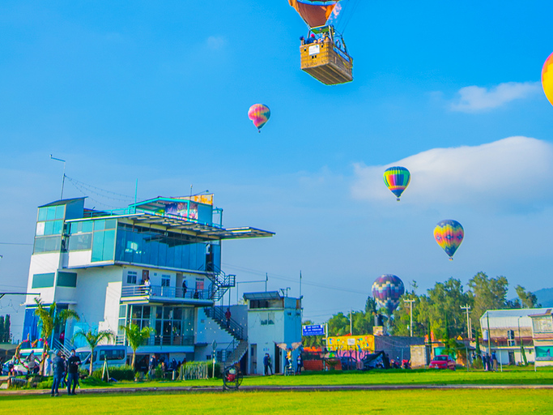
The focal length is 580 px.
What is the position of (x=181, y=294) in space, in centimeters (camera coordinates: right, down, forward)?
(-772, 709, 4726)

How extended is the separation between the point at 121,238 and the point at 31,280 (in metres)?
9.51

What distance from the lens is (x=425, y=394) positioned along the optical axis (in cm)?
1679

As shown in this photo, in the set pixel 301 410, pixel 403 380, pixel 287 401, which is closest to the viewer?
pixel 301 410

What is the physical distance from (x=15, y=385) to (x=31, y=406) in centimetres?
1158

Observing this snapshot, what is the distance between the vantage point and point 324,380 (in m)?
27.8

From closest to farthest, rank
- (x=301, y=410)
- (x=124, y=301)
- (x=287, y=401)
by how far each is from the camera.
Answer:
(x=301, y=410) < (x=287, y=401) < (x=124, y=301)

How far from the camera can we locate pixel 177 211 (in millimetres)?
52975

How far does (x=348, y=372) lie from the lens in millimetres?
40095

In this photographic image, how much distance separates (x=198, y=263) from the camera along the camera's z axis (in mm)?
51551

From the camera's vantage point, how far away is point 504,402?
13.7 m

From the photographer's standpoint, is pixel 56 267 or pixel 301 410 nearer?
pixel 301 410

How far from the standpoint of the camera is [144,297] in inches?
1709

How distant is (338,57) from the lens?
36.4 metres

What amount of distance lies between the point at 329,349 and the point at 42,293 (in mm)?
26157

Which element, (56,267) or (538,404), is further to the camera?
(56,267)

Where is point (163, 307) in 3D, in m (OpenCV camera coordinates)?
(-9.17, 8.09, 46.94)

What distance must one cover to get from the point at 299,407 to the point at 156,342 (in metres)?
33.6

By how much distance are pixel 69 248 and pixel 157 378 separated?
1508 cm

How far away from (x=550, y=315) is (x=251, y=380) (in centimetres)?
5596

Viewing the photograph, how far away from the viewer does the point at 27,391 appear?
78.6 feet

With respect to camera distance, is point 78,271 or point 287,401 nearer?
point 287,401

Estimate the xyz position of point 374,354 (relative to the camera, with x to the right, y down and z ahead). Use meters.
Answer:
(7.88, 11.83, 46.83)
